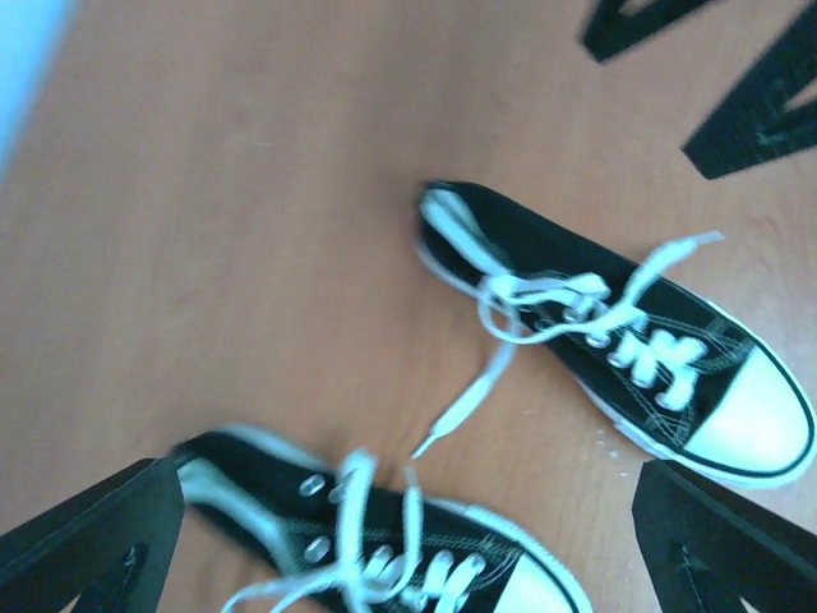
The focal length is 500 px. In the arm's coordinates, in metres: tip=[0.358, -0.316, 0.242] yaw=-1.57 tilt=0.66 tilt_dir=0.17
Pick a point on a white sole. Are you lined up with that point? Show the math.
White sole: at (622, 424)
Going straight down, the gripper lands at: (454, 442)
Offset right in the picture ≈ 0.096 m
Offset up in the picture ≈ 0.011 m
Picture right, in the arm's axes = (cos(yaw), sin(yaw)) = (cos(-1.57), sin(-1.57)) = (0.001, -1.000)
Picture up, in the arm's axes = (-sin(yaw), cos(yaw)) = (1.000, 0.001)
Move = offset right × picture right + offset up × picture up = 0.096 × (0.001, -1.000) + 0.011 × (1.000, 0.001) = (0.011, -0.096) m
Target = tip + move = (0.358, -0.316) + (0.011, -0.096) = (0.369, -0.412) m
Length of the move = √(0.011² + (-0.096)²) = 0.097 m
Lined up (within 0.02 m)? 0.097 ≥ 0.02, so no
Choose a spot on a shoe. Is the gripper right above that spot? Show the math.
Shoe: at (684, 379)
Going straight down, the gripper lands at: (454, 442)
Offset right in the picture ≈ 0.121 m
Offset up in the picture ≈ 0.033 m
Picture right, in the arm's axes = (cos(yaw), sin(yaw)) = (cos(-1.57), sin(-1.57)) = (0.001, -1.000)
Picture up, in the arm's axes = (-sin(yaw), cos(yaw)) = (1.000, 0.001)
Move = offset right × picture right + offset up × picture up = 0.121 × (0.001, -1.000) + 0.033 × (1.000, 0.001) = (0.033, -0.121) m
Target = tip + move = (0.358, -0.316) + (0.033, -0.121) = (0.391, -0.437) m
Length of the move = √(0.033² + (-0.121)²) = 0.125 m
Lined up (within 0.02 m)? 0.125 ≥ 0.02, so no
